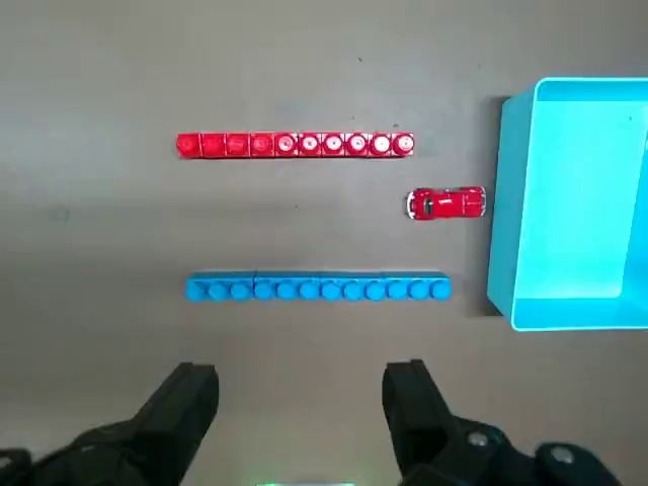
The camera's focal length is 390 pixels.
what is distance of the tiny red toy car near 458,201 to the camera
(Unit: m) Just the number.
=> 0.551
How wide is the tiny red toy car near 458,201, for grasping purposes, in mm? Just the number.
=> 43
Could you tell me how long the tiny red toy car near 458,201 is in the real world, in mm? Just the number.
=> 111
